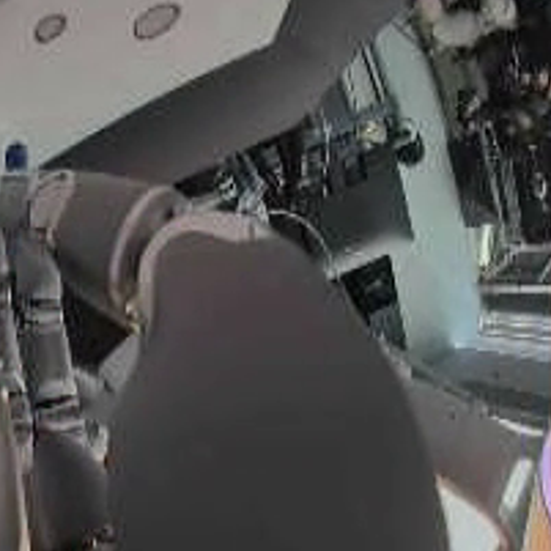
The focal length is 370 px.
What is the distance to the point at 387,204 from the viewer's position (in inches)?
62.73

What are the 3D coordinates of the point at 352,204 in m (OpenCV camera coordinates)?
(0.322, -0.232, 1.569)

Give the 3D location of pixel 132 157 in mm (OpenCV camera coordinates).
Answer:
(-135, -98, 345)

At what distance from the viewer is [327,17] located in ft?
0.877

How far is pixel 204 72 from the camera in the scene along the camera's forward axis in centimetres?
24.2

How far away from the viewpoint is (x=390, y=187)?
5.207 feet

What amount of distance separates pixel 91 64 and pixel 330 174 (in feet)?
4.696

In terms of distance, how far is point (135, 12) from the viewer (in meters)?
0.131

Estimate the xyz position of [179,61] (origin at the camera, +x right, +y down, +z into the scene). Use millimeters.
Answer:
(-49, -102, 202)

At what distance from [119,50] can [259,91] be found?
0.226 metres

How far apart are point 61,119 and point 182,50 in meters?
0.075

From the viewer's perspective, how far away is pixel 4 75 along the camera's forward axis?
10.9 centimetres

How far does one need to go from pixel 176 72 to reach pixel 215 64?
0.109ft

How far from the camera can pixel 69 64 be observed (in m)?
0.135

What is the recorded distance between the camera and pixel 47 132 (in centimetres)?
18.4

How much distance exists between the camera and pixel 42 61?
0.392ft
